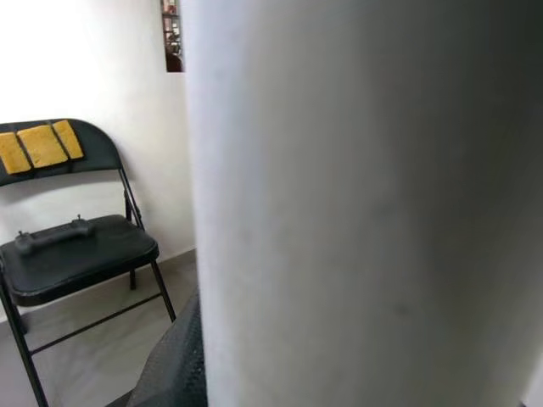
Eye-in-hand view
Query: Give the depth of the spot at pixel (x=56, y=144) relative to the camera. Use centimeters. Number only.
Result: 101.1
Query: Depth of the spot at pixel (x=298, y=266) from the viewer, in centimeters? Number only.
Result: 5.4
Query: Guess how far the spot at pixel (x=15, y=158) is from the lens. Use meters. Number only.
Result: 0.958
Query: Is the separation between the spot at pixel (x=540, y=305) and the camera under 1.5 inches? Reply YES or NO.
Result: NO
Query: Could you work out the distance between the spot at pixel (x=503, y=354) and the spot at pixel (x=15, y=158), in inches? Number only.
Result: 46.7
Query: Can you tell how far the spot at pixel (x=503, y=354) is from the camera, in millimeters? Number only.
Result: 63
